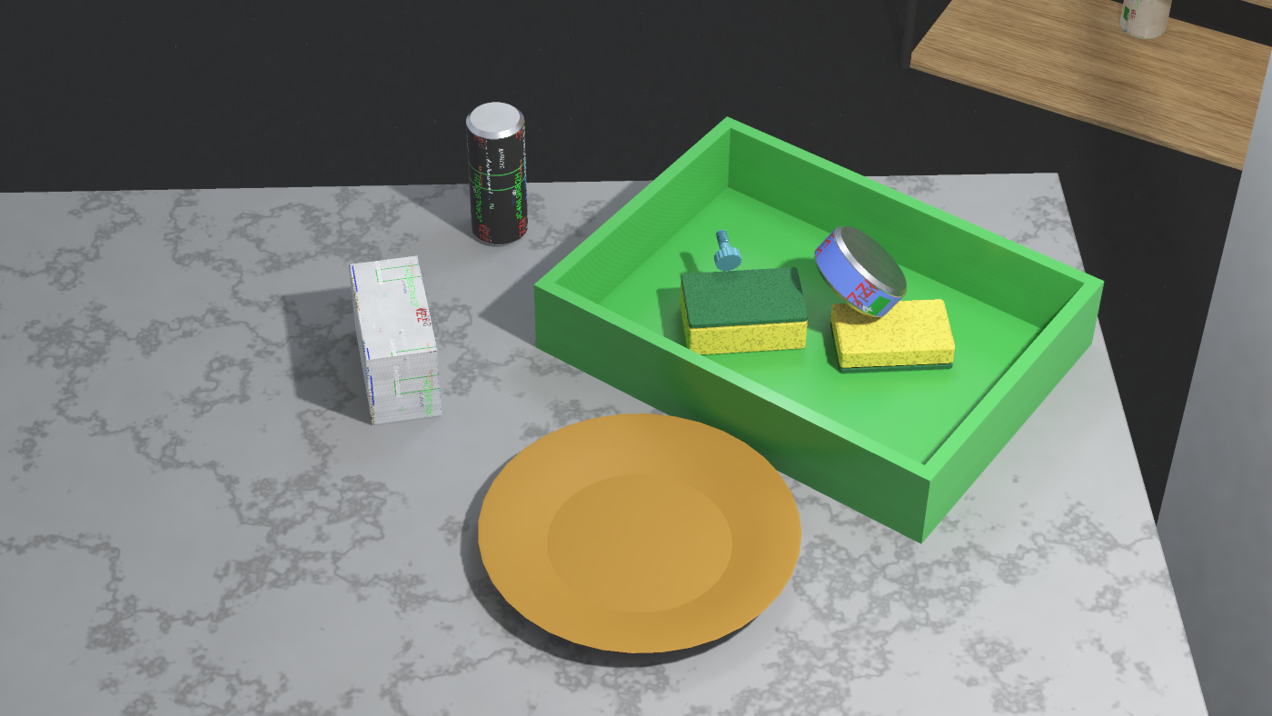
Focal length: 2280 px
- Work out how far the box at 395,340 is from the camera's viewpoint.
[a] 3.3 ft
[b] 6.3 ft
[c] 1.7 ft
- [b] 6.3 ft
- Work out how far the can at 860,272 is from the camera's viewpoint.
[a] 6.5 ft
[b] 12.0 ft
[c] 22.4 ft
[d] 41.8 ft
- [a] 6.5 ft
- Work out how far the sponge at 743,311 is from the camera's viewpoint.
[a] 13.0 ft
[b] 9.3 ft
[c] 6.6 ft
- [c] 6.6 ft
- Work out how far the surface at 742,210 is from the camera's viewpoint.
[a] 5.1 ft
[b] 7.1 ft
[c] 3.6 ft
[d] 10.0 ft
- [b] 7.1 ft
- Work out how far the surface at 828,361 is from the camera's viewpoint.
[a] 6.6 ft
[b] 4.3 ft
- [a] 6.6 ft
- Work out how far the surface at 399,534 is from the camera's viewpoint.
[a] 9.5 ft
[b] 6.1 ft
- [b] 6.1 ft
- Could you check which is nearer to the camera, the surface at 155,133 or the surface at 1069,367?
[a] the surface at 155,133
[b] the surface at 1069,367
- [b] the surface at 1069,367
